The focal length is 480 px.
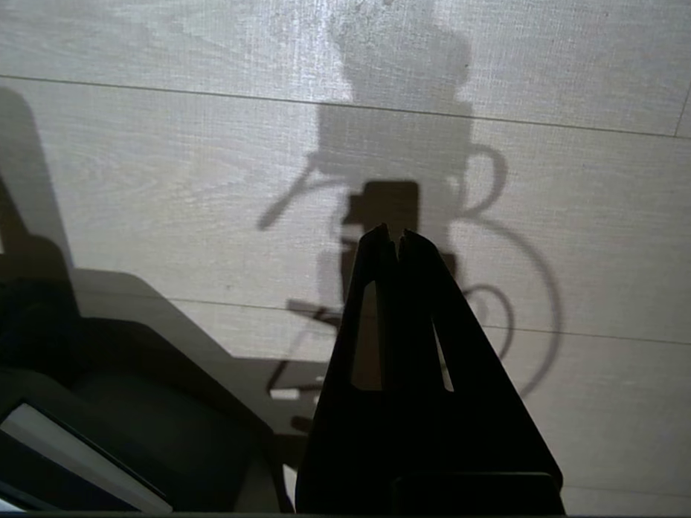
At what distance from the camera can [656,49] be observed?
37.4 centimetres

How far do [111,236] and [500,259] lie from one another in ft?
1.20

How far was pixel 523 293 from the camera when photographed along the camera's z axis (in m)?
0.46

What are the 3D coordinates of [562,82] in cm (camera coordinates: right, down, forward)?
(17.8, -14.6, 38.7)

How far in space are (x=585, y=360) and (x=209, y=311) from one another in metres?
0.38

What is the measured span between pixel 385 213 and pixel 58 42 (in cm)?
30.4

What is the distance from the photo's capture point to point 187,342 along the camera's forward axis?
1.620 feet

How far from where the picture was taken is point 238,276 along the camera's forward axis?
464 millimetres

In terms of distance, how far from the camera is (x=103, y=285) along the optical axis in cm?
47.4

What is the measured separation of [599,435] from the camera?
52.0 cm

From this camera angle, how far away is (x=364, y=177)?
423 millimetres

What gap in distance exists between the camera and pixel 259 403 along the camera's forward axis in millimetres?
519

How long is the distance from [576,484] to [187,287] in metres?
0.49

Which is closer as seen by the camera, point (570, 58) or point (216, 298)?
point (570, 58)

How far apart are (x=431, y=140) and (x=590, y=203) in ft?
0.51

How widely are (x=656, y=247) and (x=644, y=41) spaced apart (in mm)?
182

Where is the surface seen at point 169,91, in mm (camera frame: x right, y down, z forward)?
(-147, -141, 404)

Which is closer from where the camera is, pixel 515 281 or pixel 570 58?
pixel 570 58

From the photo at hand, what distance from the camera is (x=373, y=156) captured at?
1.365 ft

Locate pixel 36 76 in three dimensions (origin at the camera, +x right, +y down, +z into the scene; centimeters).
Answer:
(-25.8, -15.3, 40.4)
